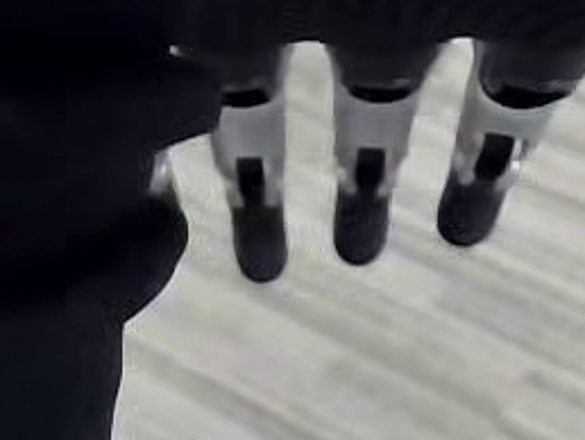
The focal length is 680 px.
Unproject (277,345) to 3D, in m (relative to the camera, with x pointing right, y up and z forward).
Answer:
(-0.014, -0.116, 0.632)

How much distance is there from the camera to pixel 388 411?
1.904 feet

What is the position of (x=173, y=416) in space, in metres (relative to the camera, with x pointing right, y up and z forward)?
(-0.112, -0.181, 0.627)

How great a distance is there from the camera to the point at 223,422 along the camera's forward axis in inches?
24.11

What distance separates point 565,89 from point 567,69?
12 mm

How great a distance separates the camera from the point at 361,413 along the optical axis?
0.585 meters

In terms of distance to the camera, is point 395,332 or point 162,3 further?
point 395,332

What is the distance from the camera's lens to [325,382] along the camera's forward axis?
1.987 ft

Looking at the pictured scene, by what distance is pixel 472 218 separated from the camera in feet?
0.539

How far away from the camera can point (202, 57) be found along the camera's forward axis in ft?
0.247

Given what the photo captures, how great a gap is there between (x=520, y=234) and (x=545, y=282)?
0.166 ft

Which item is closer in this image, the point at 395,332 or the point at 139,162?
the point at 139,162

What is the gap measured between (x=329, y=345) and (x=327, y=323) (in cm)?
2.2

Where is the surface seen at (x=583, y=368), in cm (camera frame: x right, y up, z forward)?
(24.7, -12.3, 55.7)

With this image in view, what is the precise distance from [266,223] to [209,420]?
1.618ft

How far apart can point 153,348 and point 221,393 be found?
8.5 centimetres

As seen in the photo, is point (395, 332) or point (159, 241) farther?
point (395, 332)

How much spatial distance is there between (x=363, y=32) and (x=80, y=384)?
4.8 centimetres

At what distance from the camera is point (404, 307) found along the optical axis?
618 mm

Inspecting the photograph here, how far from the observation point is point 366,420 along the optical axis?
582mm

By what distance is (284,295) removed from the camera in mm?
651
